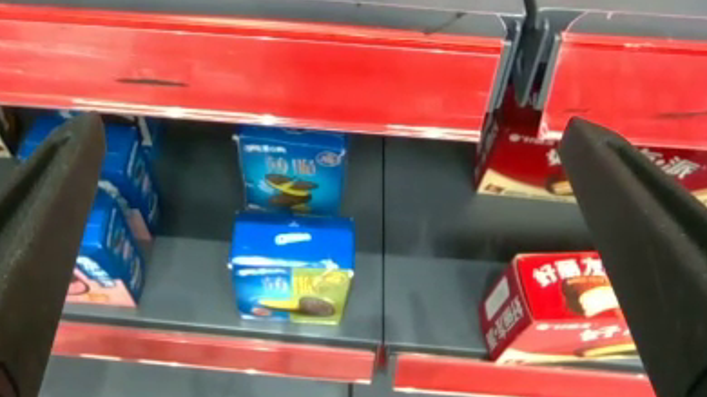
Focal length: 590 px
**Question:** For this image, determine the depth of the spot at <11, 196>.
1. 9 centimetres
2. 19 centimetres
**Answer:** 1

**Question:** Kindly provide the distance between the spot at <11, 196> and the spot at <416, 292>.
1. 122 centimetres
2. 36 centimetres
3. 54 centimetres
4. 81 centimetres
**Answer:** 3

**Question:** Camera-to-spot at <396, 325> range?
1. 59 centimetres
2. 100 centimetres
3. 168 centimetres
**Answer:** 1

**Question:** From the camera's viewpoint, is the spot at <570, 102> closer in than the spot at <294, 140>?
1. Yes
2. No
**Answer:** 1

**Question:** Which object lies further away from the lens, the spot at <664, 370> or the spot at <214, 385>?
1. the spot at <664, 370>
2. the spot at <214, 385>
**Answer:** 2

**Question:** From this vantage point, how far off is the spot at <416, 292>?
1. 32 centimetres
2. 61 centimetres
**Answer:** 2

